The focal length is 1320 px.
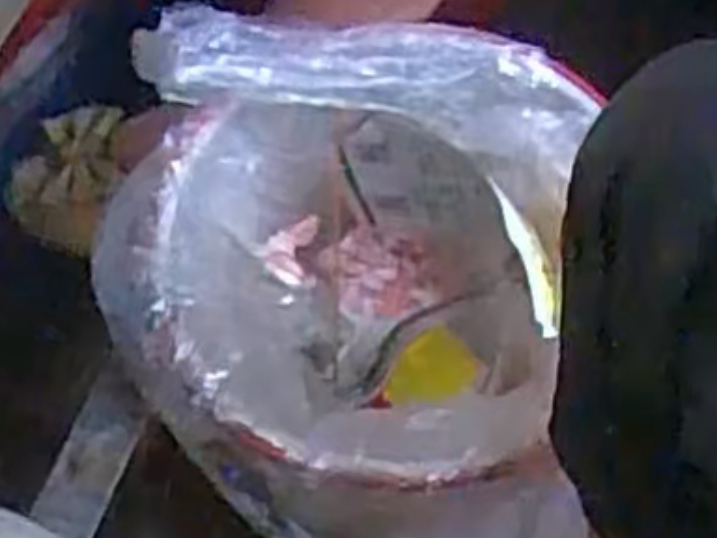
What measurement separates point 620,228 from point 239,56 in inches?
9.78

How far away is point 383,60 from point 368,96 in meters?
0.019

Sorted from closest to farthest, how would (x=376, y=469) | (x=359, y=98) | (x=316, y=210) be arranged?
(x=376, y=469)
(x=359, y=98)
(x=316, y=210)

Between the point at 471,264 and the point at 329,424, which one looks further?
the point at 471,264

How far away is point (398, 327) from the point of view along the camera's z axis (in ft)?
2.537

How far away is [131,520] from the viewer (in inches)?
28.92

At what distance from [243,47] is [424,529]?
0.797 ft

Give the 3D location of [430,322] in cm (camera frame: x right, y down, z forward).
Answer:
(4.2, 3.1, 77.2)

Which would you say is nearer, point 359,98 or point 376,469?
point 376,469

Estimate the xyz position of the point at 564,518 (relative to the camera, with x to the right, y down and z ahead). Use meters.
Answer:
(0.097, 0.117, 0.622)

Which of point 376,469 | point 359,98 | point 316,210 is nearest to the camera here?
point 376,469

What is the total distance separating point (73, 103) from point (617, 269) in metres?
0.419

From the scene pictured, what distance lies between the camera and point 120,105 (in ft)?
2.566

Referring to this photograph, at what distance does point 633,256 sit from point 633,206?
19 millimetres

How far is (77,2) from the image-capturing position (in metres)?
0.742

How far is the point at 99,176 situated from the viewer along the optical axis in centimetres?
76.2

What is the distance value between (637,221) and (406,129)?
24.9 centimetres

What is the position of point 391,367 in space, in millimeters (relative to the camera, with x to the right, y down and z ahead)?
(19, 57, 770)

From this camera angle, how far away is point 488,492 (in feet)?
1.952

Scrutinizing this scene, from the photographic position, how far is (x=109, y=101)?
2.560 ft

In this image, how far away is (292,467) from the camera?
0.589 m

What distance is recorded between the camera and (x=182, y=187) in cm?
64.1
